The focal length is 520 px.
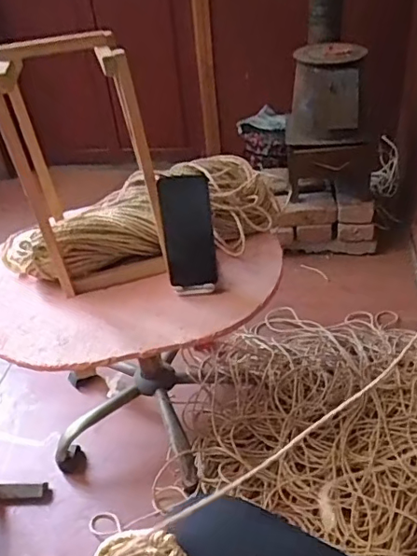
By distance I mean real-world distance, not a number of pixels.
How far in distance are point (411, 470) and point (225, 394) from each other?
418 mm

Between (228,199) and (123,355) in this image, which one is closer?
(123,355)

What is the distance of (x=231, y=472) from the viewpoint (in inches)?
38.52

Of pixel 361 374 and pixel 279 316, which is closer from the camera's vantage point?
pixel 361 374

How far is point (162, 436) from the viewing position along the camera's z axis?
1086 millimetres

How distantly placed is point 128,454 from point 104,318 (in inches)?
15.64

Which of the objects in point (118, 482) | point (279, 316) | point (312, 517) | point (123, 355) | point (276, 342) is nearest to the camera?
point (123, 355)

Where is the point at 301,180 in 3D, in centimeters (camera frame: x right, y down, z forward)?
(28.4, -27.9, 161.6)

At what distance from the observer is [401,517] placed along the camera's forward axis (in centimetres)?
83.7

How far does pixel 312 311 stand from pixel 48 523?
88.3 centimetres

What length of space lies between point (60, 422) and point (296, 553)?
87.8 centimetres

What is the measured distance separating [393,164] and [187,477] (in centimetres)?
146.3

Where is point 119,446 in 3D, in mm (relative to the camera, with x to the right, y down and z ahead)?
(-188, 361, 1086)

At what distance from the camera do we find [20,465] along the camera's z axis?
1.089 meters

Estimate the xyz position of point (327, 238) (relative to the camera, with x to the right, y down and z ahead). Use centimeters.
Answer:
(36.7, -11.2, 160.7)

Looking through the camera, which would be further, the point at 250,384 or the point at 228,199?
the point at 250,384

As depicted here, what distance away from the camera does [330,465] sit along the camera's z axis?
3.107 feet

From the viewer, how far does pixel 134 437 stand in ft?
3.604

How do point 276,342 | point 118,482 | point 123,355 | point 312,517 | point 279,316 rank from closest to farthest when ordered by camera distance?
point 123,355 → point 312,517 → point 118,482 → point 276,342 → point 279,316

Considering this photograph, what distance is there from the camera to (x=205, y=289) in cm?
83.8

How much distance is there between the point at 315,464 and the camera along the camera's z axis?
957mm

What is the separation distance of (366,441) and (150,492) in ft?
1.439

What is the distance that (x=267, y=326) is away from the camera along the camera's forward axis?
139.3cm
